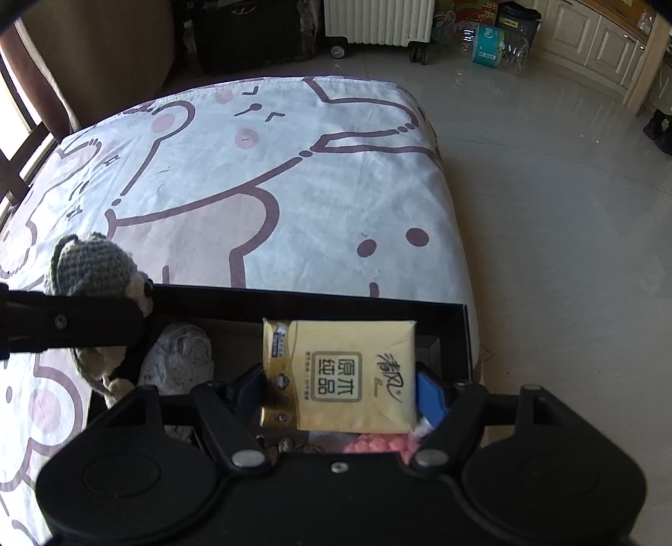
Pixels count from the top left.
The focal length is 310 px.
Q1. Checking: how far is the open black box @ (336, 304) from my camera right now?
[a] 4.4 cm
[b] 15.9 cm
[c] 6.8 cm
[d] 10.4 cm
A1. b

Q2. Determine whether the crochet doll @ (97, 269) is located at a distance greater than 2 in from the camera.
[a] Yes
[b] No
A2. a

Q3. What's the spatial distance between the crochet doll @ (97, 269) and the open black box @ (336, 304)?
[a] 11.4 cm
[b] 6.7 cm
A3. a

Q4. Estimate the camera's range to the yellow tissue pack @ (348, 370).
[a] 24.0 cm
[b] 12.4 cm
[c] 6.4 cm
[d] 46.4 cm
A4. b

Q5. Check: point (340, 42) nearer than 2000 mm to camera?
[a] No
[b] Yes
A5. b

